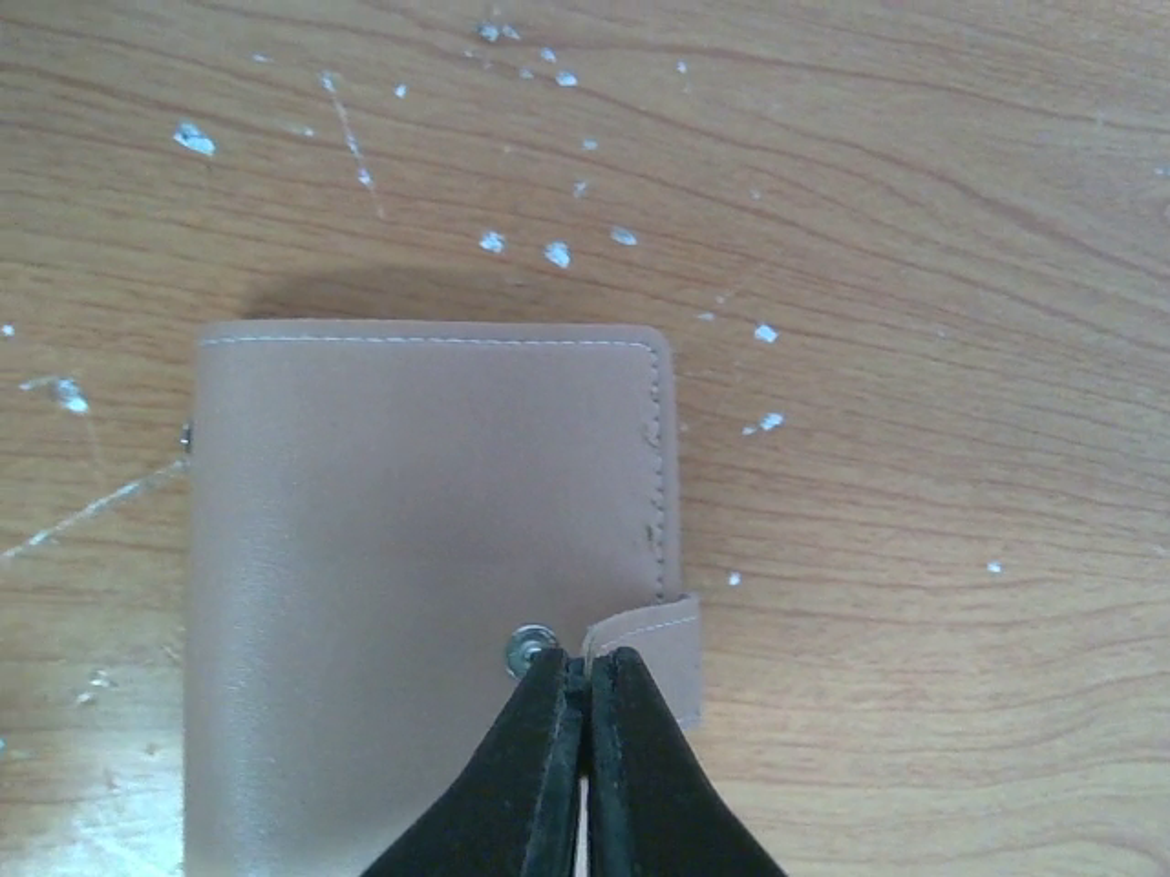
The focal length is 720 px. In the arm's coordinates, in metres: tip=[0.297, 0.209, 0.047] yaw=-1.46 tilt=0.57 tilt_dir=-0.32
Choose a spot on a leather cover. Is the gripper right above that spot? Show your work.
Leather cover: pixel (415, 492)
Spot straight below the gripper: (568, 645)
Error right in the picture ≈ -0.022 m
Error up in the picture ≈ 0.025 m
Picture right, in the arm's axes = (cos(yaw), sin(yaw)) = (cos(-1.46), sin(-1.46)) = (0.111, -0.994)
Picture up, in the arm's axes = (-sin(yaw), cos(yaw)) = (0.994, 0.111)
Move = error right · picture right + error up · picture up = -0.022 · (0.111, -0.994) + 0.025 · (0.994, 0.111) = (0.022, 0.025) m
Goal = tip + move = (0.297, 0.209) + (0.022, 0.025) = (0.319, 0.234) m
Distance to move = √(0.022² + 0.025²) = 0.033 m
Lined up (within 0.02 m)? 0.033 ≥ 0.02, so no
